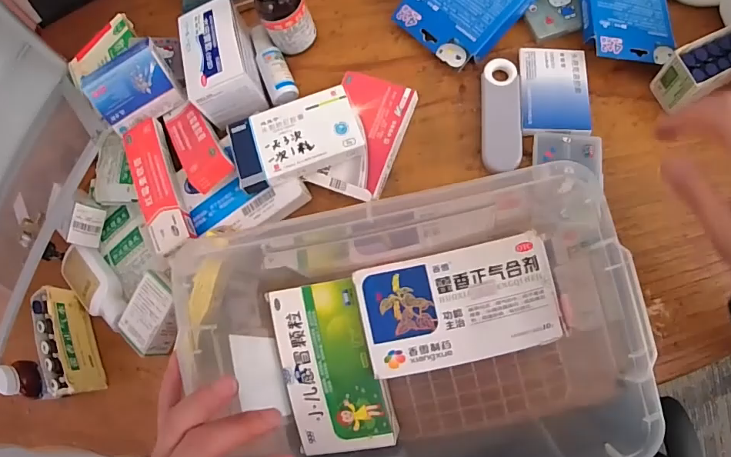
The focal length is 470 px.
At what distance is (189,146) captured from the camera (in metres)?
0.42

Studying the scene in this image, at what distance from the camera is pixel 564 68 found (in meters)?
0.40

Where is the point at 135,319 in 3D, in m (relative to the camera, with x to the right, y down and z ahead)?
(-0.222, 0.094, 0.410)

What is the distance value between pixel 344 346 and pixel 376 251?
0.08 m

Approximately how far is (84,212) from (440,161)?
0.37 meters

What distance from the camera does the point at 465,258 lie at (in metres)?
0.36

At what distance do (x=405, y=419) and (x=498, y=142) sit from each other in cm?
26.1

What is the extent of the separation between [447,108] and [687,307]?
0.30m

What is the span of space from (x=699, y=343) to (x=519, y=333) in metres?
0.19

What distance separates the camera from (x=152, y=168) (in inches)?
16.75

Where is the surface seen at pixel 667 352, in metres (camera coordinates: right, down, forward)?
(0.266, 0.127, 0.360)

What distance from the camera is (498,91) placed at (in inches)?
16.32

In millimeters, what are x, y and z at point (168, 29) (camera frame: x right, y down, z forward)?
(-261, -234, 524)

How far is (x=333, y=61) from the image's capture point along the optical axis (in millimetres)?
472

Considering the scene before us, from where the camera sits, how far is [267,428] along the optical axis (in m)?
0.26

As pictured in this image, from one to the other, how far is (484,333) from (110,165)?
406mm

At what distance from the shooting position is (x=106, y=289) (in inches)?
17.18

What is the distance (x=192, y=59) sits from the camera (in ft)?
1.36
